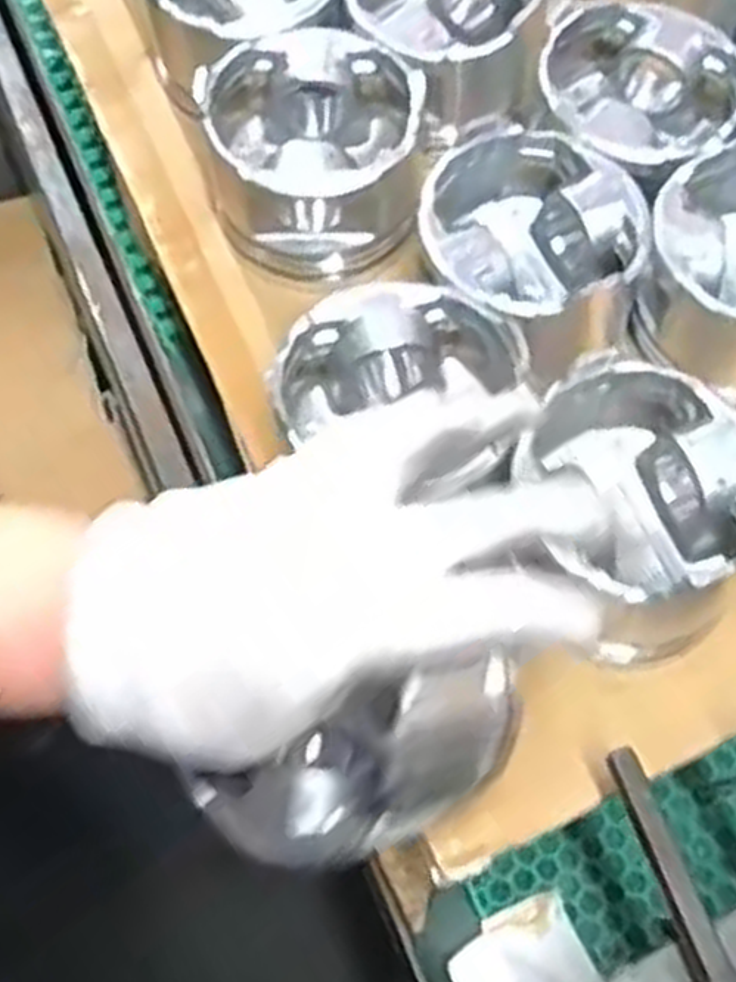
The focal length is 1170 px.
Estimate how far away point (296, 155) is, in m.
0.54
